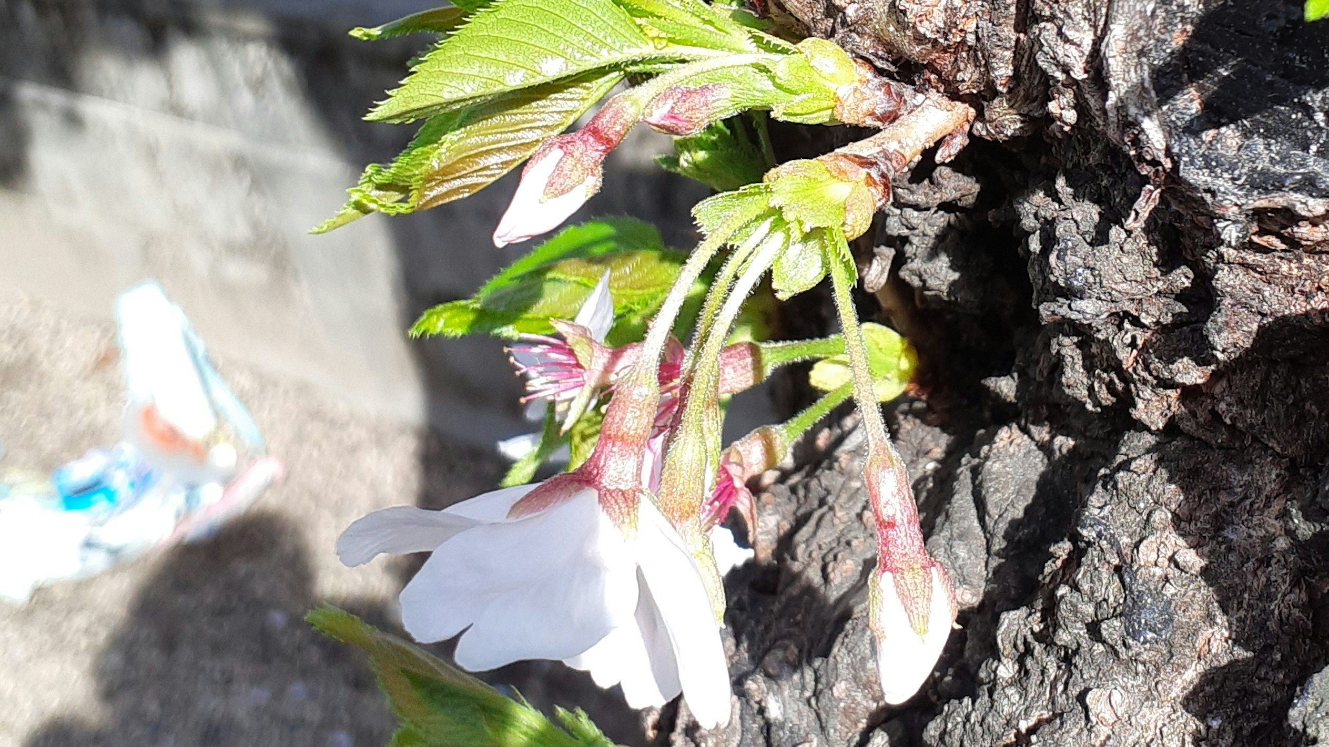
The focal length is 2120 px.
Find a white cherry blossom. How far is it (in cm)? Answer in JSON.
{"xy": [560, 589], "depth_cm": 18.1}
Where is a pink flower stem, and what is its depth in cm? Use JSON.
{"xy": [880, 454], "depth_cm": 19.2}
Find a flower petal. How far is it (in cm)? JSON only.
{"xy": [683, 618], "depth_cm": 18.2}
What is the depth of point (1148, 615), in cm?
19.7
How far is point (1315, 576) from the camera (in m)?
0.191
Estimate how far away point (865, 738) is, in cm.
22.1
